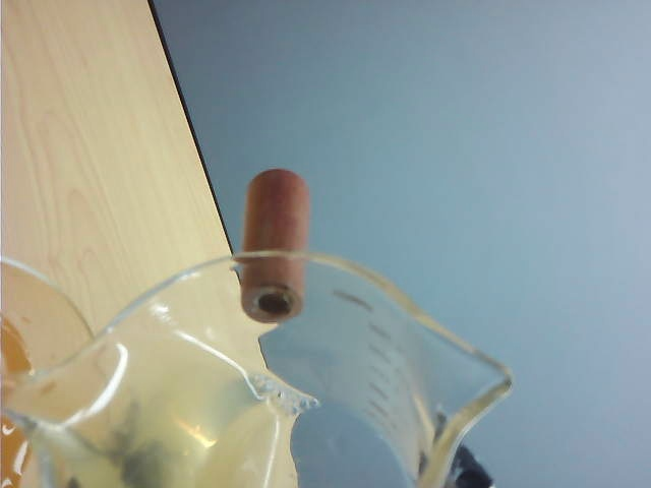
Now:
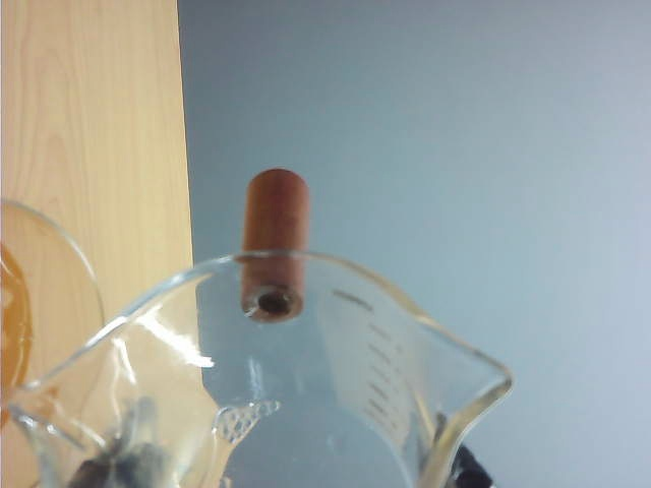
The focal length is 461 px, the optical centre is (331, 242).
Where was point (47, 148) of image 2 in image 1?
[69, 204]
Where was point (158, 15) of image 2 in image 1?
[143, 51]
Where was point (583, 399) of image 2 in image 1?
out of view
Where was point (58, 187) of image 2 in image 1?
[89, 237]
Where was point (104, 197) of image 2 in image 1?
[135, 236]
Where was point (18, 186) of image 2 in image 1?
[51, 245]
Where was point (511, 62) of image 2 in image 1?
out of view
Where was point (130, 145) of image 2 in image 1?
[148, 181]
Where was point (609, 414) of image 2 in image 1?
out of view
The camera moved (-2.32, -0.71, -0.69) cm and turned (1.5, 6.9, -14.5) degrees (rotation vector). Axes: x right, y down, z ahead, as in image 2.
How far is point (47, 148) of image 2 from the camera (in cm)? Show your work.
In image 1: (69, 204)
Lens distortion: small
Corrected for the turn = (69, 204) rotated by (-1.5, -6.9, 14.5) degrees = (10, 137)
Disparity in x = 10 - 47 = -37 px
Pixels from centre = 10 - 331 = -321 px
Depth = (focal length * move right - pixels from centre * move ahead) / disparity = (461 * (-2.32) - (-321) * (-0.69)) / (-37) = (-1069.52 - 221.49) / (-37) = -1291.01 / (-37) = 34.9 cm
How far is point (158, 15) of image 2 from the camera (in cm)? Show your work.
In image 1: (143, 51)
Lens distortion: small
Corrected for the turn = (143, 51) rotated by (-1.5, -6.9, 14.5) degrees = (134, 6)
Disparity in x = 134 - 158 = -24 px
Pixels from centre = 134 - 331 = -197 px
Depth = (focal length * move right - pixels from centre * move ahead) / disparity = (461 * (-2.32) - (-197) * (-0.69)) / (-24) = (-1069.52 - 135.93) / (-24) = -1205.45 / (-24) = 50.2 cm
